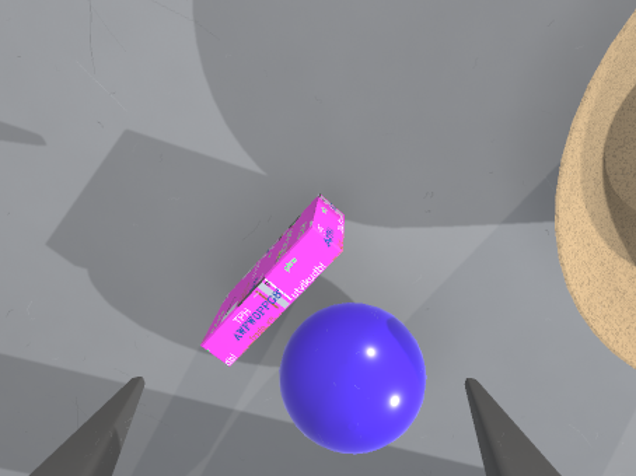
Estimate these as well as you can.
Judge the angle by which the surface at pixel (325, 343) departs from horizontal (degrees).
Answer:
63°
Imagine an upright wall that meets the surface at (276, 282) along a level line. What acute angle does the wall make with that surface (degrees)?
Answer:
90°
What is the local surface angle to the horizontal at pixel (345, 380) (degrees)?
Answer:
35°
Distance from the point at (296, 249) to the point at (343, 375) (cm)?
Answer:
5.3 cm
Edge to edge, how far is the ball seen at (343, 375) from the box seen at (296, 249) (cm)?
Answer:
1.5 cm
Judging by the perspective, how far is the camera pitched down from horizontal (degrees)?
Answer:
70°
